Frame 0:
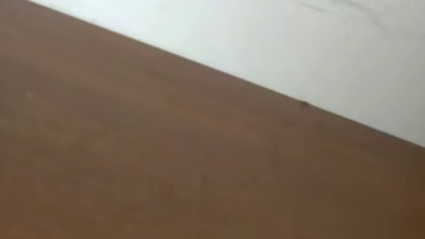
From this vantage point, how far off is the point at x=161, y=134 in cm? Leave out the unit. 46.6
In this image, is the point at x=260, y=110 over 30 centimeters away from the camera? yes
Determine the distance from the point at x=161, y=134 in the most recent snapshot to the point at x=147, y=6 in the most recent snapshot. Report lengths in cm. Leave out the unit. 20.9
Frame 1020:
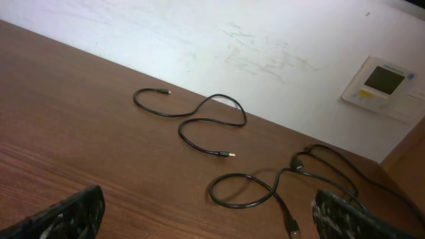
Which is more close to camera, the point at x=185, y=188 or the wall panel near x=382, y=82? point at x=185, y=188
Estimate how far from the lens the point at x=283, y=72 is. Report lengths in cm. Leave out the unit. 58.1
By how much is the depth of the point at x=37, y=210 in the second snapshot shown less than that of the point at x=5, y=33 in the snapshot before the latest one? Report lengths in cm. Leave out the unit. 30.2
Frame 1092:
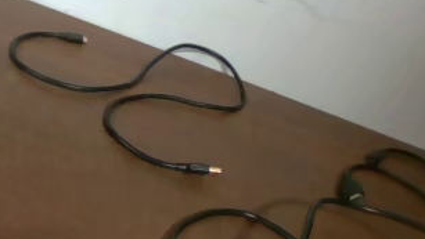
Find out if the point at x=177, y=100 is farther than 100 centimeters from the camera no
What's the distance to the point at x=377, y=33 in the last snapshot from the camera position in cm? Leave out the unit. 61.2
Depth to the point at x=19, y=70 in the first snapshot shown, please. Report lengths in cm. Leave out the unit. 47.7
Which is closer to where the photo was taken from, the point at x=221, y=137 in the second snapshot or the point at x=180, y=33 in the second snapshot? point at x=221, y=137 in the second snapshot
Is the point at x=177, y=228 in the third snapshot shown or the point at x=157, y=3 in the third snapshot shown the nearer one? point at x=177, y=228 in the third snapshot shown
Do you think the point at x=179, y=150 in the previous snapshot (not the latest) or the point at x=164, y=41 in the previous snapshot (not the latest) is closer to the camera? point at x=179, y=150 in the previous snapshot (not the latest)
